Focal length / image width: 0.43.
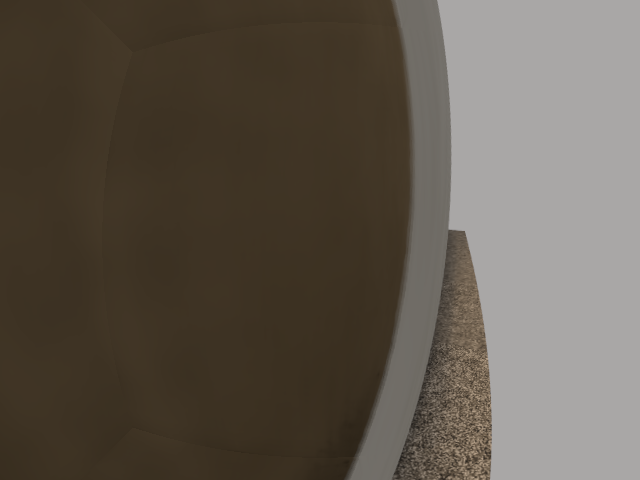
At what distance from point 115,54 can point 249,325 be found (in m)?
0.154

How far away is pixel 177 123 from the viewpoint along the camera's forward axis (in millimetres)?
100

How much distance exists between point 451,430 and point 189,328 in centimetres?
81.9

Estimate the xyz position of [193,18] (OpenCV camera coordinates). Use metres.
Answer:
(-0.059, -0.104, 0.091)

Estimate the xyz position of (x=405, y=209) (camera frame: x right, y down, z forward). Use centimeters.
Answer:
(19.6, -7.0, 61.2)

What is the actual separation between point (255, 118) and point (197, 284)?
9.5 cm

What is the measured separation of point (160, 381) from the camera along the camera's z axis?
0.328 ft

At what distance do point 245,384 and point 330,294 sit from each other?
0.422ft

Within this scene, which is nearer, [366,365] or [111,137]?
[111,137]

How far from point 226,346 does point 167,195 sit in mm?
87

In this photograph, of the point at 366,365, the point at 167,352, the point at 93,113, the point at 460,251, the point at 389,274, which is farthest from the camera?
the point at 460,251

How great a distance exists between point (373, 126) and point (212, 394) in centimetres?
34.5

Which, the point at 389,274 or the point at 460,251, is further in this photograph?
the point at 460,251

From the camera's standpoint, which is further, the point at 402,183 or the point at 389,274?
the point at 402,183

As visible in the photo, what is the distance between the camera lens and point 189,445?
11.1cm

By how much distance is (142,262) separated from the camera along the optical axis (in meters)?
0.093

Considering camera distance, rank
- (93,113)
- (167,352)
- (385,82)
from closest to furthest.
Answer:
1. (93,113)
2. (167,352)
3. (385,82)

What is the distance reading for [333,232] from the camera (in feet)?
0.840

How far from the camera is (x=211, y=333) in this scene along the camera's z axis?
0.426 feet

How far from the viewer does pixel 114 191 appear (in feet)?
0.261

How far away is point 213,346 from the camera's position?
13.1 centimetres

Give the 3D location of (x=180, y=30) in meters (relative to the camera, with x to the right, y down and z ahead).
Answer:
(-0.062, -0.093, 0.087)

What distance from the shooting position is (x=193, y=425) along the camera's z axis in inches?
4.55
